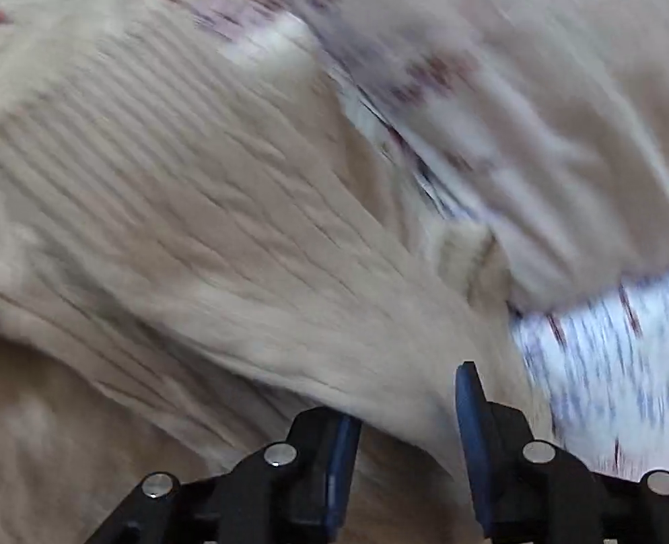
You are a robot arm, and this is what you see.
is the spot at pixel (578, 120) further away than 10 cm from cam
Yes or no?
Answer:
yes
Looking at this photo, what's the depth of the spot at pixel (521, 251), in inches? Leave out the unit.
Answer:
9.9
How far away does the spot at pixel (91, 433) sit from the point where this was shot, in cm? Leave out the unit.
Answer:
8.8
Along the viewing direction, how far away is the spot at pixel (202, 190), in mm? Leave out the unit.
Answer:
106
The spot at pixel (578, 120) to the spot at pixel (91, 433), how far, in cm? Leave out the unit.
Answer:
23.4
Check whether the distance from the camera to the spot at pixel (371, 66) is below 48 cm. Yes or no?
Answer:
yes
